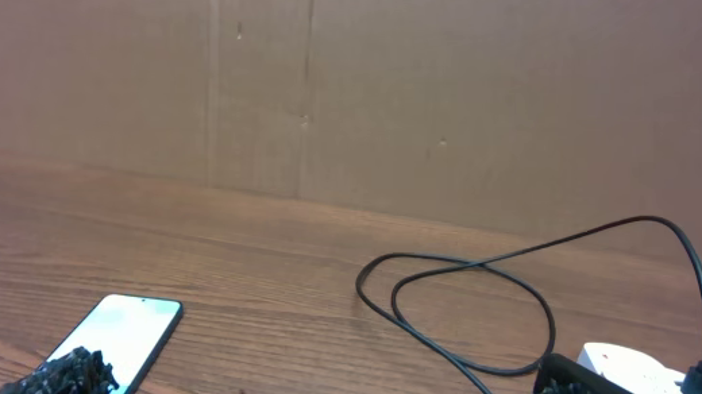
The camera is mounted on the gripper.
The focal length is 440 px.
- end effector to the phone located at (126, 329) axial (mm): 216
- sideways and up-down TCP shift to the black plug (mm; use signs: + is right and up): [231, -131]
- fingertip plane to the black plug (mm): 131
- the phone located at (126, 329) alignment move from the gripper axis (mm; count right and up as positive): [-166, -167]
